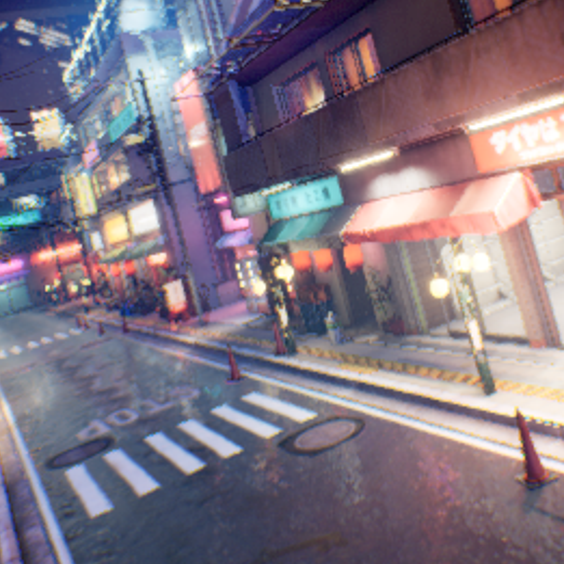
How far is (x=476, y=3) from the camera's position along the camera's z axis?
445 inches

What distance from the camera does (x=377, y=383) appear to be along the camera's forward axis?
13.6 m

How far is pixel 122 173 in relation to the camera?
128 ft

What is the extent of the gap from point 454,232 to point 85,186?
1417 inches

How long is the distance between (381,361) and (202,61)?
15.8 m

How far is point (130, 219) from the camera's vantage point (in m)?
38.3

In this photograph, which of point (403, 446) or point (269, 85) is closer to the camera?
point (403, 446)

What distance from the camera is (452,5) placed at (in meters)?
11.5

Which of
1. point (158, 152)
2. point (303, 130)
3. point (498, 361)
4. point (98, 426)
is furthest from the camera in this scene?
point (158, 152)

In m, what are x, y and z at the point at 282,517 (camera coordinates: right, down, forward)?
(0.05, 2.91, 9.88)

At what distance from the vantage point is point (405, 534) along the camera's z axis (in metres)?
8.46

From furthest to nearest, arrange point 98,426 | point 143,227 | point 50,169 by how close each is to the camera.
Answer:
point 50,169 > point 143,227 > point 98,426

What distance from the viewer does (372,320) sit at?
19.3 m

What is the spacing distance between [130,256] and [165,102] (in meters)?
8.53

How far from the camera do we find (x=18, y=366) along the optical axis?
1288 inches

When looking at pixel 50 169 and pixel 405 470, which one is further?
pixel 50 169

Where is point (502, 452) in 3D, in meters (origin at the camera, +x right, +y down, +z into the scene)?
(2.95, 2.16, 9.63)

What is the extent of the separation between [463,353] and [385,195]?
360cm

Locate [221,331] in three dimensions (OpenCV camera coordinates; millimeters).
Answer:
(-1975, 1453, 24731)

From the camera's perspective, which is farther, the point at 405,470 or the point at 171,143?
the point at 171,143

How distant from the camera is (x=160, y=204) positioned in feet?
102

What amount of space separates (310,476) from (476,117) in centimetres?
580

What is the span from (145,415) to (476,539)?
10.7 meters
